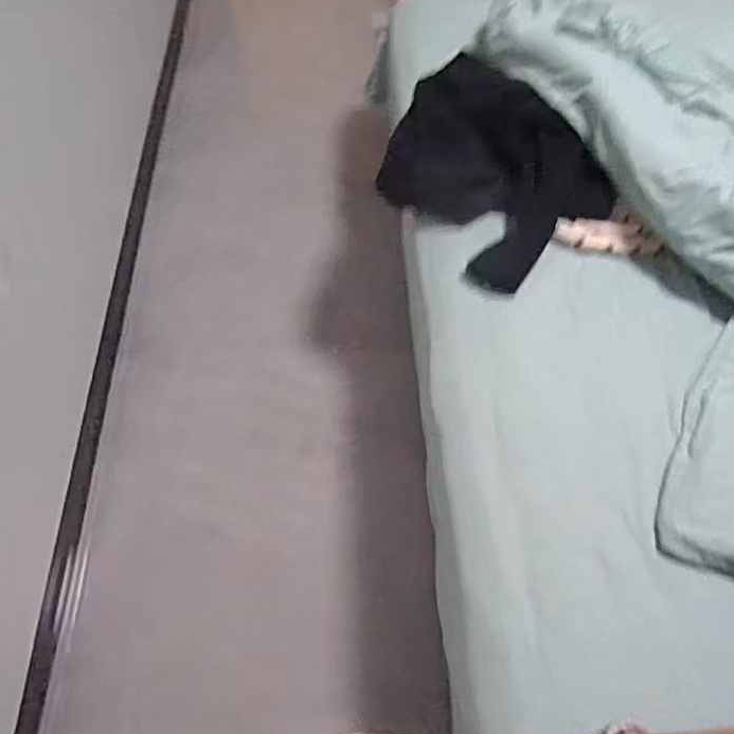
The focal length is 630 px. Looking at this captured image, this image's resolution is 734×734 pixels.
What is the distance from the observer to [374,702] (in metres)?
1.137

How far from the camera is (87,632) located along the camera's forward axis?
1283 mm

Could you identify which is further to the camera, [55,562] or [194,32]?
[194,32]

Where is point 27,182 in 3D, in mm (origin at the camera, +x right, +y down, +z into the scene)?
(-615, -340, 1193)

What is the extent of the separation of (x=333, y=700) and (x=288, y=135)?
154.5 centimetres

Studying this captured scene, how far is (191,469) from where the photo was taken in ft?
4.648

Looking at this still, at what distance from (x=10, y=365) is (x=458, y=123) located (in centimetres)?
88.5

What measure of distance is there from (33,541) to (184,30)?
164.9 centimetres

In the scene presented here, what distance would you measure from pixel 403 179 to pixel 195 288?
2.473 ft

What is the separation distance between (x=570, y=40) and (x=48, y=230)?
1068 mm

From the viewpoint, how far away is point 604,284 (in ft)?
3.349

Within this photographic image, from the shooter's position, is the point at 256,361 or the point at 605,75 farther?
the point at 256,361

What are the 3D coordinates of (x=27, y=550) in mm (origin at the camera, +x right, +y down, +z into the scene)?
(-590, 315, 1199)

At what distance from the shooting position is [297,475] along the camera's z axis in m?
1.358

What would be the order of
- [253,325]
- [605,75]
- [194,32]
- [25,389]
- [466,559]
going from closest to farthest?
[466,559] < [605,75] < [25,389] < [253,325] < [194,32]

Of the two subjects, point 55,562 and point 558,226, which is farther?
point 55,562

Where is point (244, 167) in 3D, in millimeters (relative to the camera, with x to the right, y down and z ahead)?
(-362, -598, 1885)

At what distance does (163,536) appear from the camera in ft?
4.412

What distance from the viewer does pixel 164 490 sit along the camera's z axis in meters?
1.396

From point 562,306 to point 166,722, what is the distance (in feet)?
3.253

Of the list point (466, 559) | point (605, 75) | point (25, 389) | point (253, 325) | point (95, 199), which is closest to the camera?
point (466, 559)

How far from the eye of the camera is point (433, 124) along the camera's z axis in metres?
1.098

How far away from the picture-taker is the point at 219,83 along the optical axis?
2.065m
